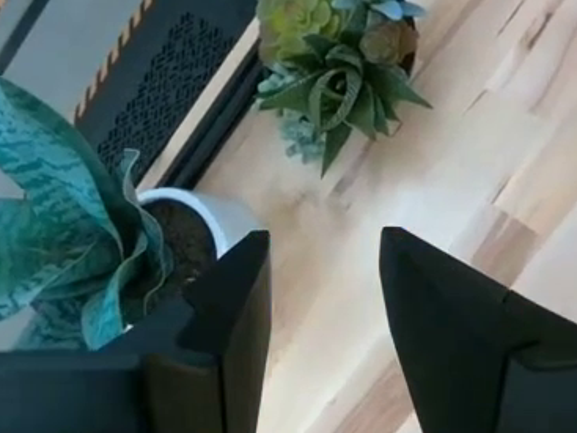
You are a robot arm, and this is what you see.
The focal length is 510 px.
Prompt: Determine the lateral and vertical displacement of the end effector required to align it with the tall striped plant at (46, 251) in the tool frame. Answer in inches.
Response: 5.4 left and 3.4 down

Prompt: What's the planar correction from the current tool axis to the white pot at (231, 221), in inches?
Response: 1.7 left and 4.0 down

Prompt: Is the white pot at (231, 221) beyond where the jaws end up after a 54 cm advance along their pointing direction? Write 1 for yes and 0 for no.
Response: 0

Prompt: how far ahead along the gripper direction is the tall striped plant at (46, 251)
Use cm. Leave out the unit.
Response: 14.9

